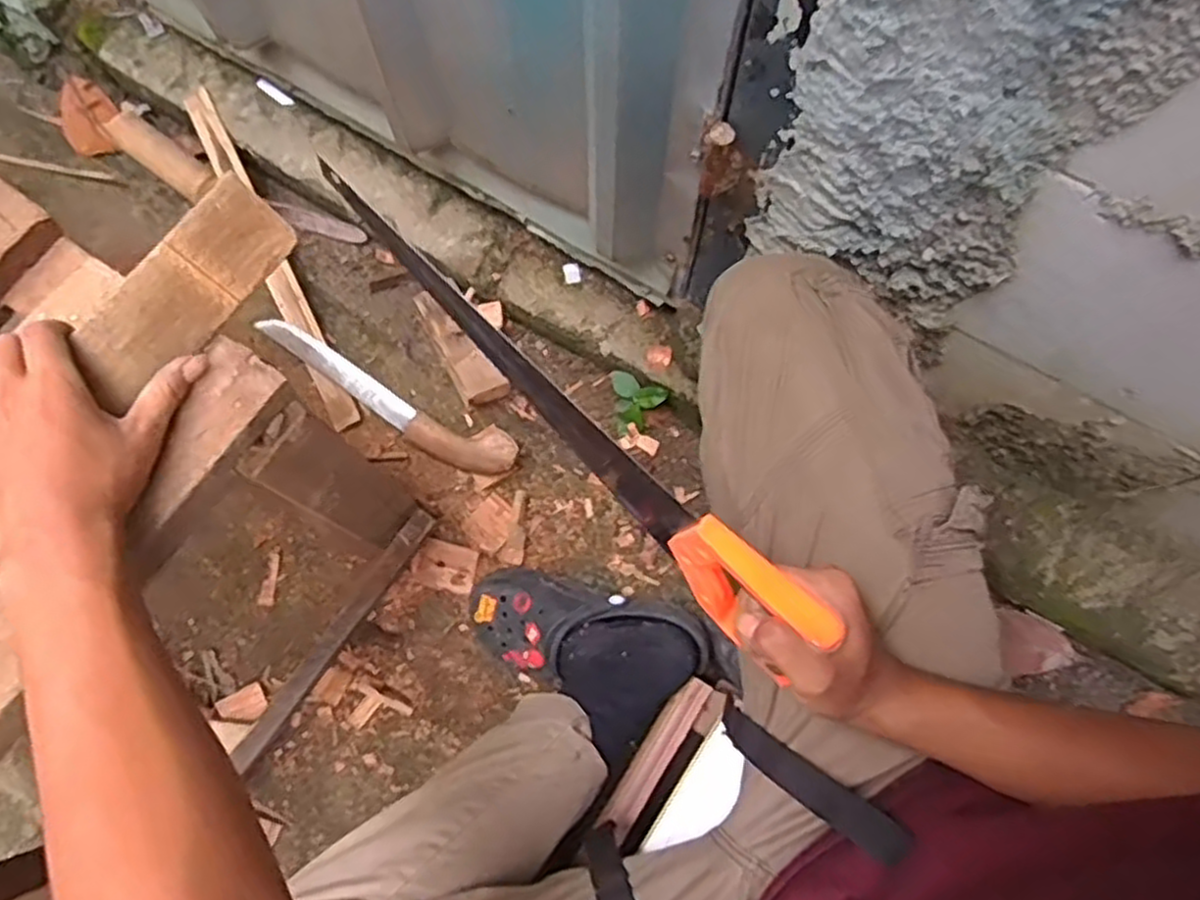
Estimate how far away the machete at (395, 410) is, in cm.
90.8
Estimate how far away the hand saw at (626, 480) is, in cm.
46.5
